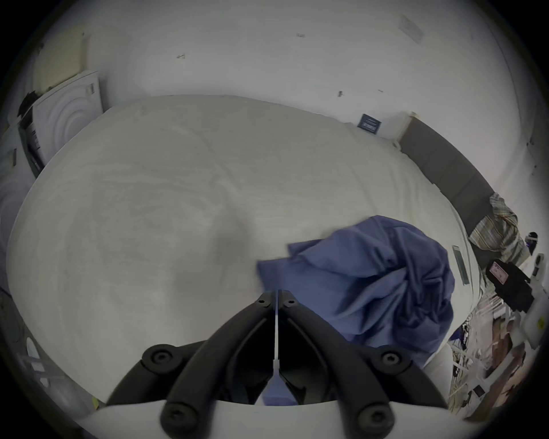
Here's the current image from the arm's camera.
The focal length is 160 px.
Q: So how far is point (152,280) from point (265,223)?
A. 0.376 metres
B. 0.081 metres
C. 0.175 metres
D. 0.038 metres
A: C
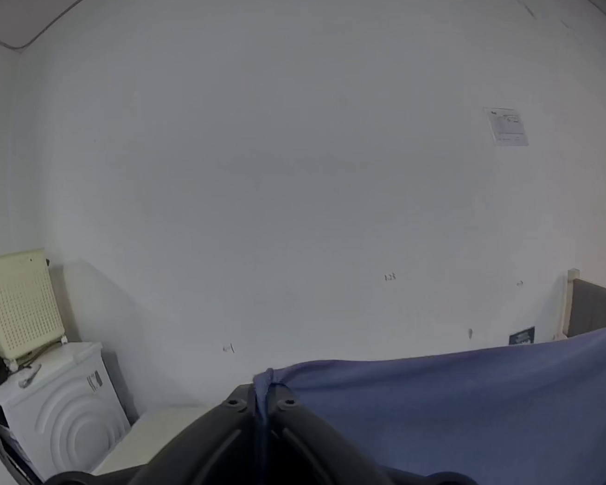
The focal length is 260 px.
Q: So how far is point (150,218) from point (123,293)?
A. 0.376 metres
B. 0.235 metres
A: A
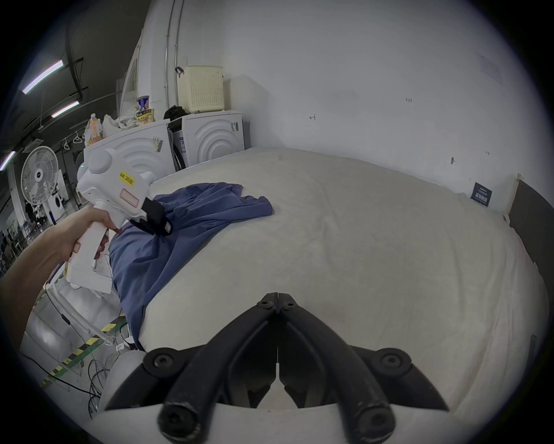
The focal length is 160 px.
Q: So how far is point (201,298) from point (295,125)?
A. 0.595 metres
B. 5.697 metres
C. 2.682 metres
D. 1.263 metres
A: D
